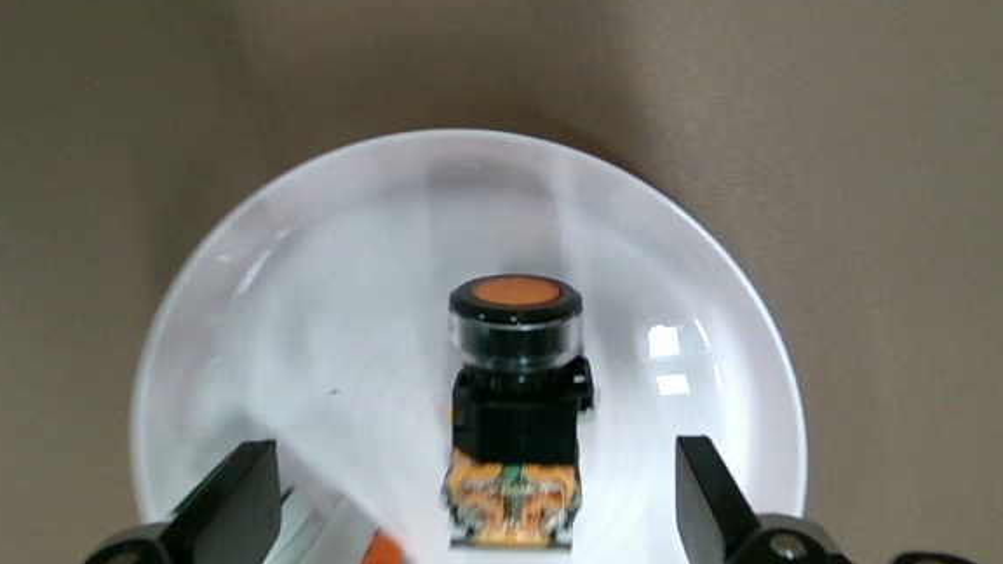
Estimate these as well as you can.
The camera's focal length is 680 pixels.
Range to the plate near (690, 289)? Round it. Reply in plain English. I'd estimate 18 cm.
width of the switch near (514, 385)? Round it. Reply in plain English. About 3 cm.
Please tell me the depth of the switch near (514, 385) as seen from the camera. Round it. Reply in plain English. About 17 cm.
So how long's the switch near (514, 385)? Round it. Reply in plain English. It comes to about 7 cm.
